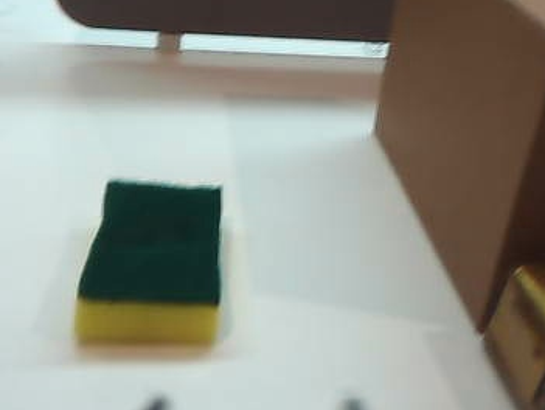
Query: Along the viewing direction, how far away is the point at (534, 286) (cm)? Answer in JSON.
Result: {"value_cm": 35.0}
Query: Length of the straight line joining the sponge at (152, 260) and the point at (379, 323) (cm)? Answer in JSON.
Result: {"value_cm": 13.0}
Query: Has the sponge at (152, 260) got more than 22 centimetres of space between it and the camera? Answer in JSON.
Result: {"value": true}
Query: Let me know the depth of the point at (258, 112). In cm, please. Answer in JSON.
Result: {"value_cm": 59.8}
